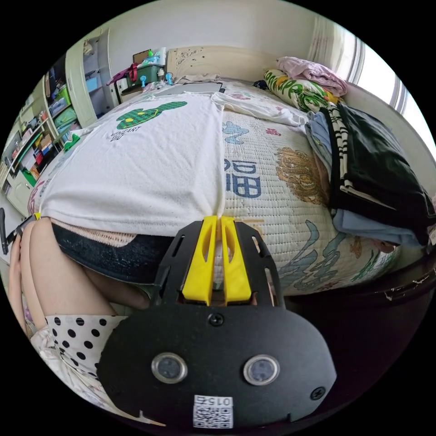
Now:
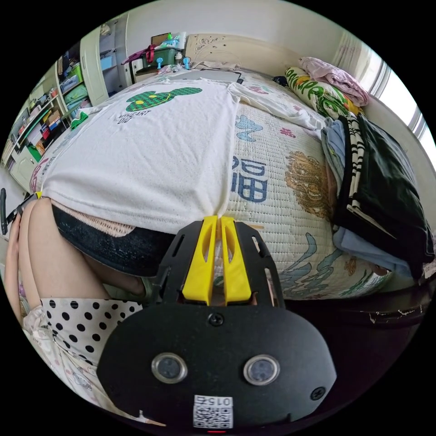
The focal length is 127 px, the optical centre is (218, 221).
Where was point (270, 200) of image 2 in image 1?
[265, 194]
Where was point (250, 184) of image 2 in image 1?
[244, 182]
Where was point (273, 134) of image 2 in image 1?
[259, 135]
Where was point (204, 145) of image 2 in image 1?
[195, 151]
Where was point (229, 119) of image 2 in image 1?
[216, 126]
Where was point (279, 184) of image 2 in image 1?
[271, 179]
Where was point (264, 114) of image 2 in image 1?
[248, 118]
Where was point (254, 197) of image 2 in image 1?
[249, 194]
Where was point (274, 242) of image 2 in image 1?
[275, 233]
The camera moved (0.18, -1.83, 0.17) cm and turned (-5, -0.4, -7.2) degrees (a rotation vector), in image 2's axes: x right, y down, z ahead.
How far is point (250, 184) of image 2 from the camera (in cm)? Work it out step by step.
In image 1: (244, 182)
Lens distortion: small
Without the rotation = (244, 182) rotated by (5, 0.4, 7.2) degrees = (251, 173)
Disparity in y = 173 - 184 = -11 px
Pixels from centre = 173 - 221 = -48 px
Depth = (focal length * move down - pixels from centre * move ahead) / disparity = (127 * (-1.83) - (-48) * 0.17) / (-11) = (-232.41 - (-8.16)) / (-11) = -224.25 / (-11) = 20.4 cm
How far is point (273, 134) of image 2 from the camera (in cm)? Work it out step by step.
In image 1: (259, 135)
Lens distortion: too large to triangulate
Depth by eye ~ 28.3 cm
